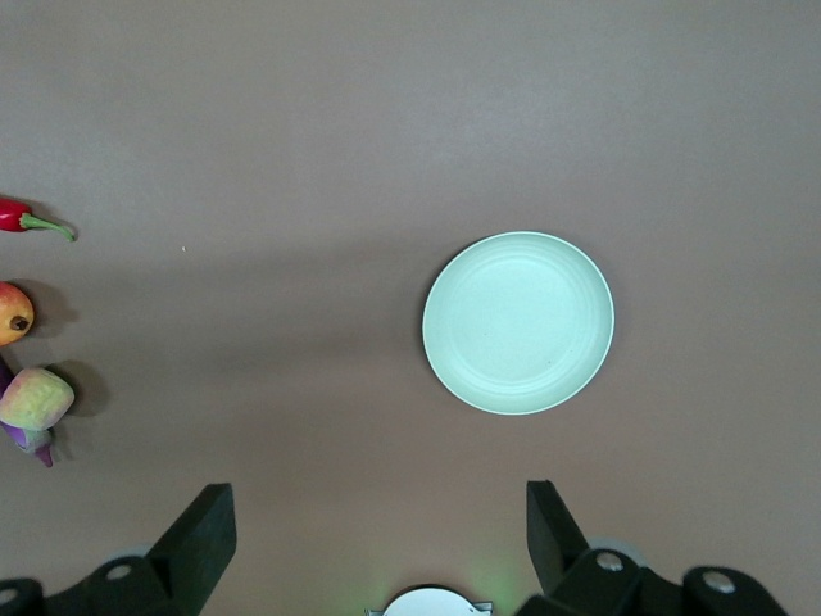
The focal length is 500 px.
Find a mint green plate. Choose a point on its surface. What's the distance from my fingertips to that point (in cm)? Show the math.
Where the fingertips would meet: at (380, 490), depth ≈ 16.4 cm
Mint green plate: at (517, 321), depth ≈ 59.7 cm
Ahead = object depth − fingertip depth = 59.7 − 16.4 = 43.3 cm
Right of the fingertips ≈ 13.6 cm
Down from the fingertips ≈ -4.6 cm
Straight-line distance = √(ahead² + right² + down²) = √(43.3² + 13.6² + (-4.6)²) = 45.6 cm
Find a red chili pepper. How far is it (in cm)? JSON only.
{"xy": [16, 214], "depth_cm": 55.7}
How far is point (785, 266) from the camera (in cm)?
57.9
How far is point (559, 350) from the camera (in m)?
0.604
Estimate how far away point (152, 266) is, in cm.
59.3
